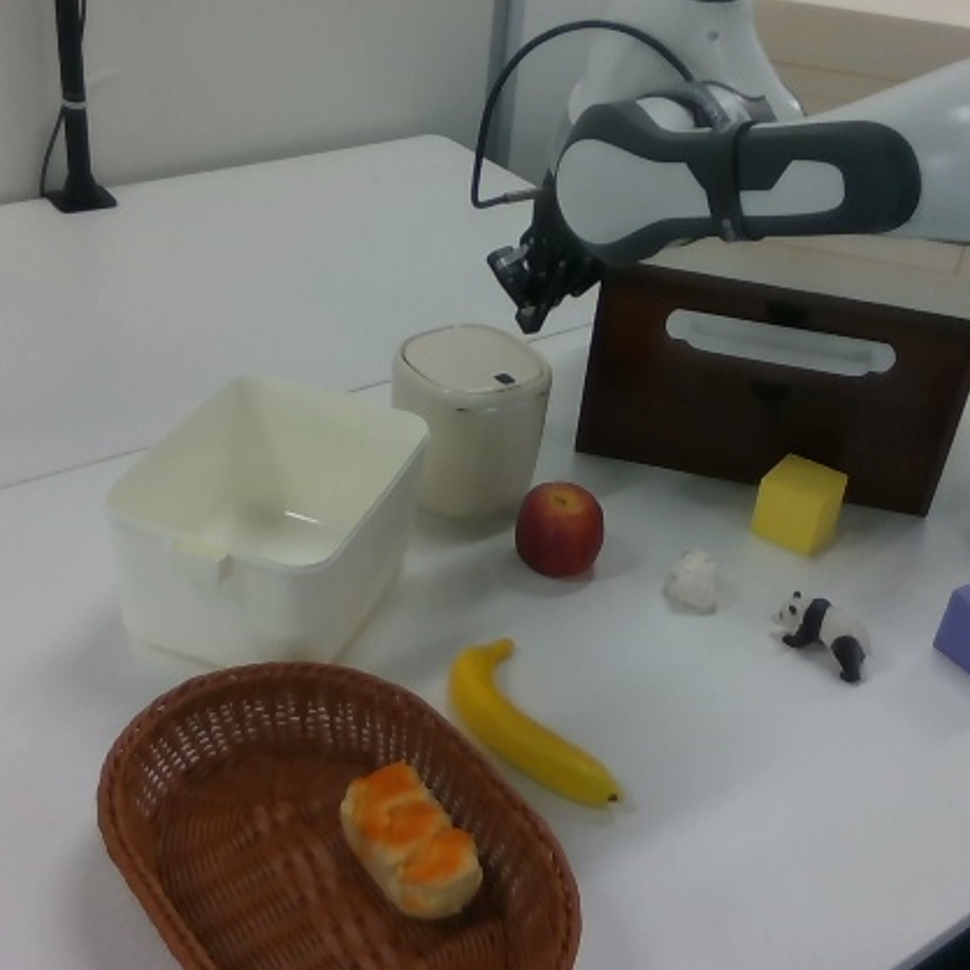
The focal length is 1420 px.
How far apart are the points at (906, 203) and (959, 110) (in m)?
0.053
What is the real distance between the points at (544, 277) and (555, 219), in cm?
8.3
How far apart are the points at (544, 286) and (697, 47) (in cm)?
27.1
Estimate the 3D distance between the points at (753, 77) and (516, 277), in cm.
26.8
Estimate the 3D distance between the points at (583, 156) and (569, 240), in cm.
19.9
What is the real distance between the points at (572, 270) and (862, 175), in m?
0.407
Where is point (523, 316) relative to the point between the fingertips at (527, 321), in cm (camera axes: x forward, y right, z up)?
-2.3, -0.5, 0.1
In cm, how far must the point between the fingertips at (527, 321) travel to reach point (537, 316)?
2.5
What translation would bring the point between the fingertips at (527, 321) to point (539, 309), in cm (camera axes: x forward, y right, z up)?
-3.2, 0.8, 0.6
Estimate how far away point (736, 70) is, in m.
0.906
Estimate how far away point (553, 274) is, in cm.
112.3
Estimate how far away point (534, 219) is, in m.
1.088
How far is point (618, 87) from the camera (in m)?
0.952
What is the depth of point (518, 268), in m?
1.115
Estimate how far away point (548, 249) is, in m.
1.100
